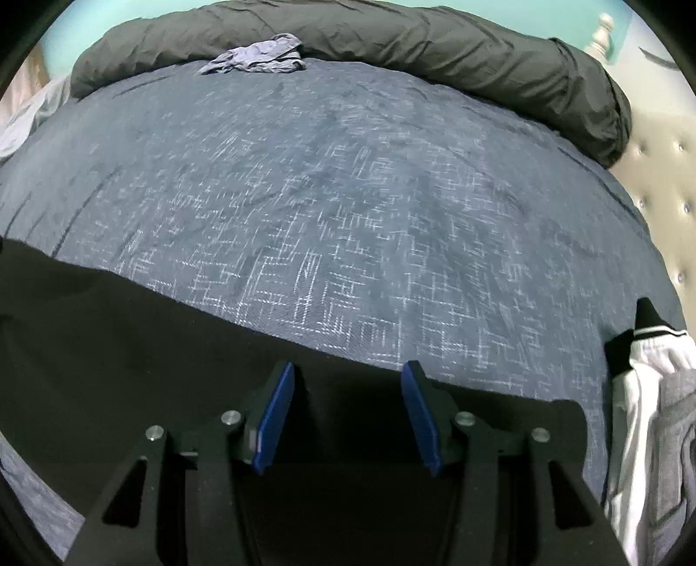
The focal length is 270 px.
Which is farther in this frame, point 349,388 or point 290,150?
point 290,150

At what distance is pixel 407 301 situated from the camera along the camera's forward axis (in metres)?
0.161

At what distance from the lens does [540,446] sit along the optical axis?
56mm

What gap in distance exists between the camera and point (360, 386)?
125 millimetres

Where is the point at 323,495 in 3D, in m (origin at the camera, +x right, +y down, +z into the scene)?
(-0.011, 0.090, 0.097)

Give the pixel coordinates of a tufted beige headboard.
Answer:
[665,173]

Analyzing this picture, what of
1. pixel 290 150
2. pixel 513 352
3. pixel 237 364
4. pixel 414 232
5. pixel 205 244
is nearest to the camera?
pixel 237 364

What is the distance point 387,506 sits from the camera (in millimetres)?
96

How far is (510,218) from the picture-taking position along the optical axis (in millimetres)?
223

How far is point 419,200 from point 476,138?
235 mm

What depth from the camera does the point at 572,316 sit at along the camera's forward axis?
169 millimetres

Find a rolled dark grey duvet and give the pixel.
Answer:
[435, 47]

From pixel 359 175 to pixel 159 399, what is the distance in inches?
9.27

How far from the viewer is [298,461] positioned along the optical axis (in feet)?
0.343

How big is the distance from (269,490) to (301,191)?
0.212 metres

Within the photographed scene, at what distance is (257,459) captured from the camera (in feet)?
0.205

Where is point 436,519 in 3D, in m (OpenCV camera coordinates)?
(0.043, 0.109, 0.092)

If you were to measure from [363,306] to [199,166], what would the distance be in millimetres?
228

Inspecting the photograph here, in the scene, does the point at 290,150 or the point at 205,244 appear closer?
the point at 205,244

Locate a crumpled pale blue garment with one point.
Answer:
[257, 59]
